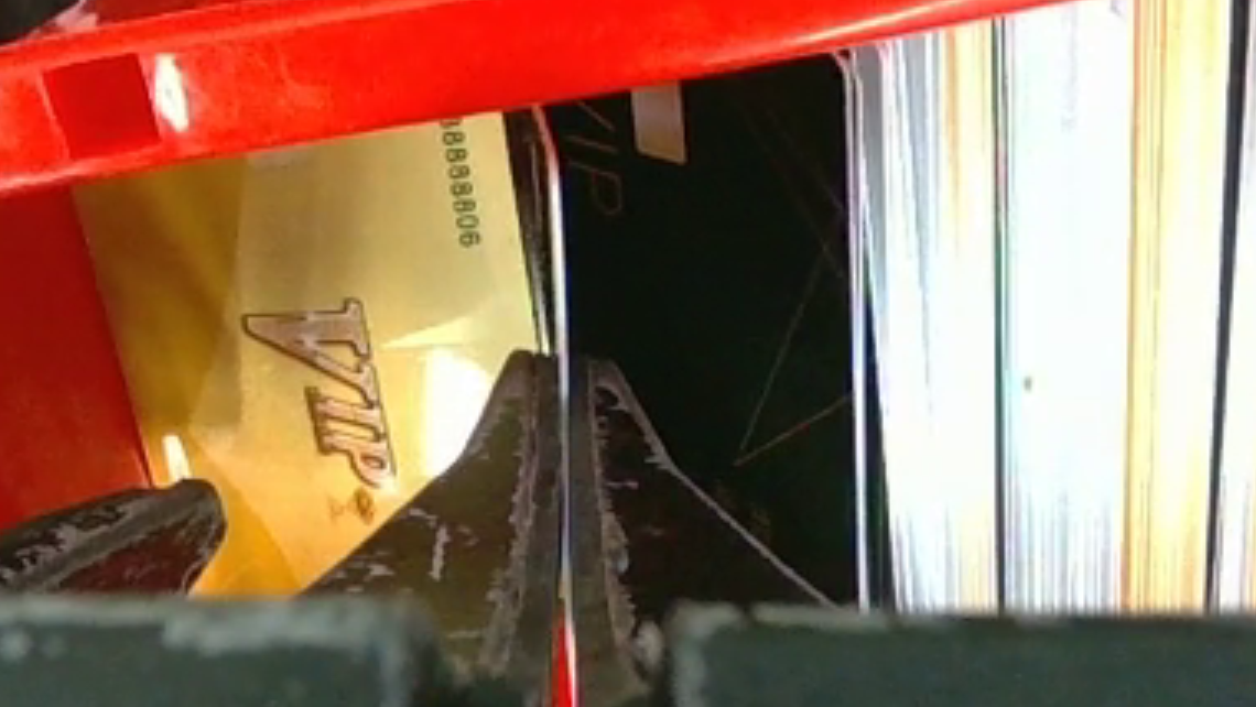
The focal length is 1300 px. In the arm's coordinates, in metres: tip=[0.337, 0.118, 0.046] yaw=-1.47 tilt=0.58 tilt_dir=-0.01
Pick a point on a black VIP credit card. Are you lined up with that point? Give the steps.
Black VIP credit card: at (708, 186)
Where the gripper would land: (562, 343)
Error right in the image ≈ 0.017 m
Error up in the image ≈ 0.022 m
Image right, in the arm's axes = (cos(yaw), sin(yaw)) = (cos(-1.47), sin(-1.47)) = (0.101, -0.995)
Image up, in the arm's axes = (-sin(yaw), cos(yaw)) = (0.995, 0.101)
Move = error right × image right + error up × image up = 0.017 × (0.101, -0.995) + 0.022 × (0.995, 0.101) = (0.024, -0.015) m
New position = tip + move = (0.337, 0.118) + (0.024, -0.015) = (0.361, 0.103) m
Distance to move = √(0.024² + (-0.015)²) = 0.028 m
Lined up (within 0.02 m)? 0.028 ≥ 0.02, so no
